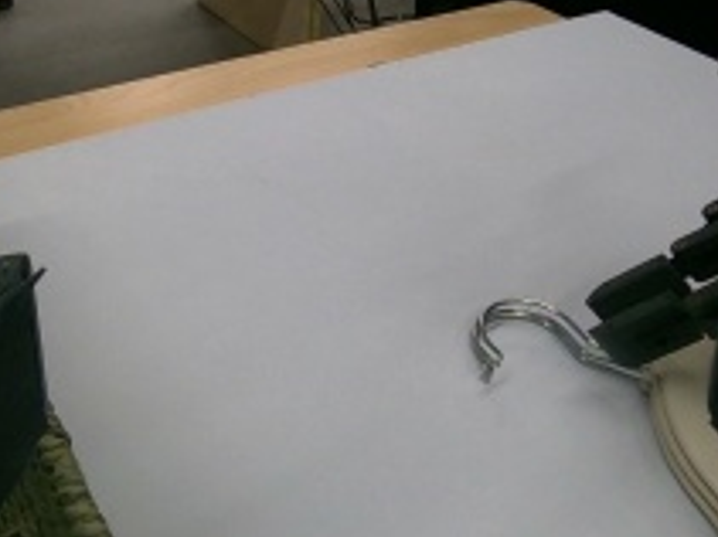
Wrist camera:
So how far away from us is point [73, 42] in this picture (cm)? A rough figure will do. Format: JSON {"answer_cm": 185}
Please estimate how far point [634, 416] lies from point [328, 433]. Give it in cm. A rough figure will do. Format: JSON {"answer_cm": 14}
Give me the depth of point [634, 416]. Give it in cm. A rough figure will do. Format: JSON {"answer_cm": 33}
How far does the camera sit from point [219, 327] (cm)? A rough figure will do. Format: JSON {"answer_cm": 34}
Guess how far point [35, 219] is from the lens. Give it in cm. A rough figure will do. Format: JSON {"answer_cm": 38}
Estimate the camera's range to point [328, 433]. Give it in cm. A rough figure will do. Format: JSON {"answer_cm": 30}
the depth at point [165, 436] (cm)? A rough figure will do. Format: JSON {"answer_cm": 29}
